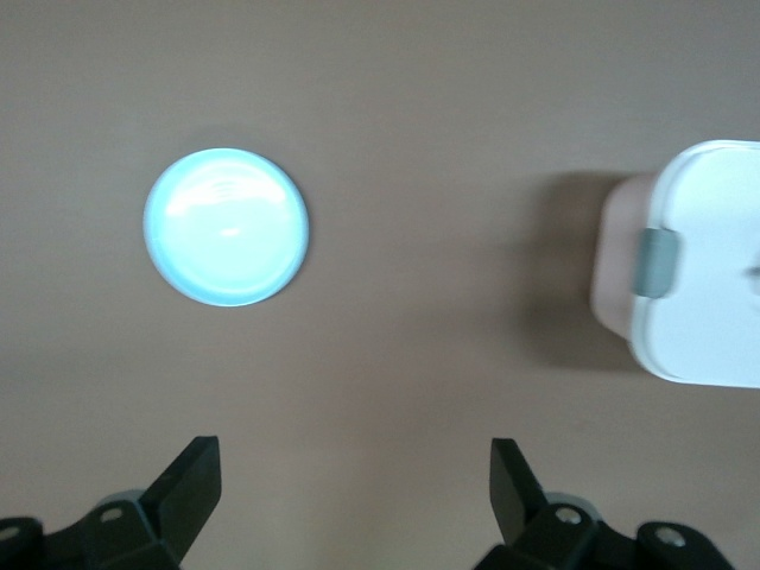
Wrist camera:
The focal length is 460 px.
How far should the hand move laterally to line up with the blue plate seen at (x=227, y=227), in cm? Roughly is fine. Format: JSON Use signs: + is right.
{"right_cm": -18}
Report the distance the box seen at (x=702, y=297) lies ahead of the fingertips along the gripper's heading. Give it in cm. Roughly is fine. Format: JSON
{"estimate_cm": 28}
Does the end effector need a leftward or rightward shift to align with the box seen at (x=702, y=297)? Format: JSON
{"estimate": "right"}
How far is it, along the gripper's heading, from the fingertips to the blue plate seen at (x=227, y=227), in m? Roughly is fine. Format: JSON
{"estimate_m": 0.40}
